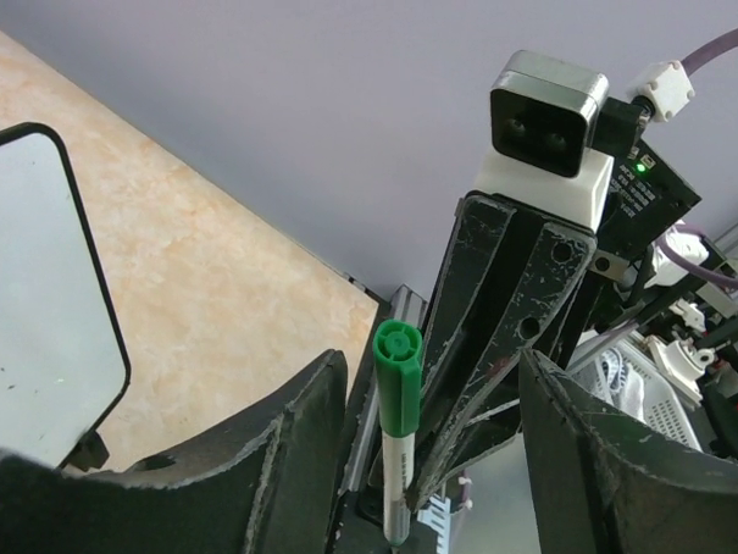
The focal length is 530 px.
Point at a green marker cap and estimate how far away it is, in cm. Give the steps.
Pixel: (398, 338)
Opposite edges: (377, 378), (421, 378)
Size in the image = 421 − 377 = 44 px
Real size ≈ 1.1 cm
Distance from the camera = focal length × real size ÷ size in the image = 530 × 1.1 ÷ 44 = 13.2 cm
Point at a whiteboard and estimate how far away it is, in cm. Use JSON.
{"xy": [17, 369], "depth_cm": 29.9}
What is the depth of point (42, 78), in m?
0.62
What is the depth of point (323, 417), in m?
0.10
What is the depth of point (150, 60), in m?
0.70
